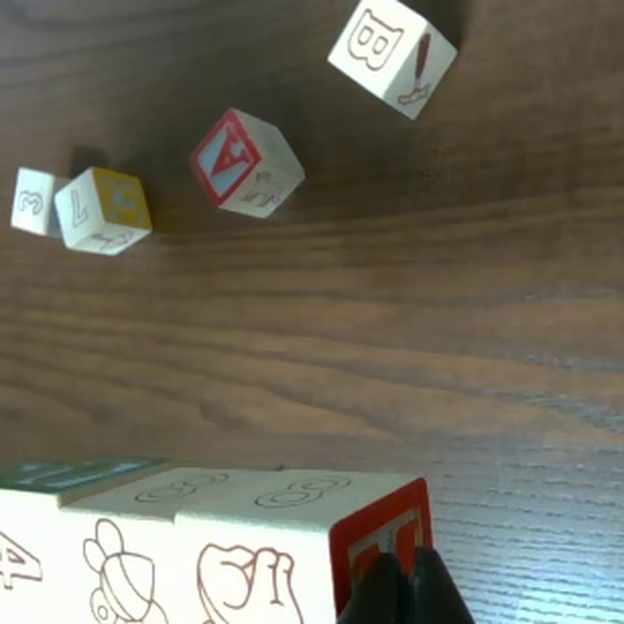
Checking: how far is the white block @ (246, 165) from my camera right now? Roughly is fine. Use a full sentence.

From the viewpoint of this photo, the white block @ (246, 165) is 26 centimetres away.

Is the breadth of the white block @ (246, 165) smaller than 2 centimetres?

no

